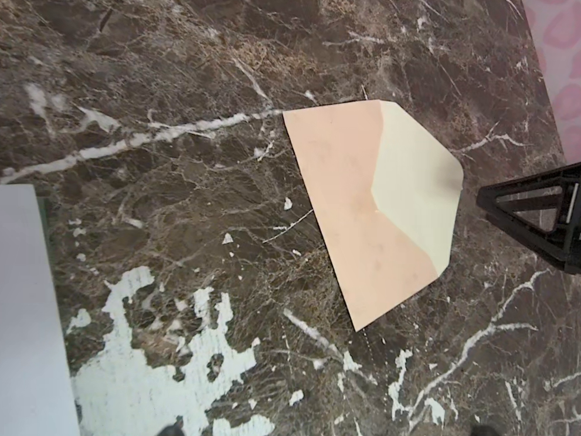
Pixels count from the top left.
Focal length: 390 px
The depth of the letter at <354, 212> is thirty-one centimetres.
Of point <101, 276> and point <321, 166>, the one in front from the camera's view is point <101, 276>.
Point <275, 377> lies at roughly twenty-five centimetres from the camera.
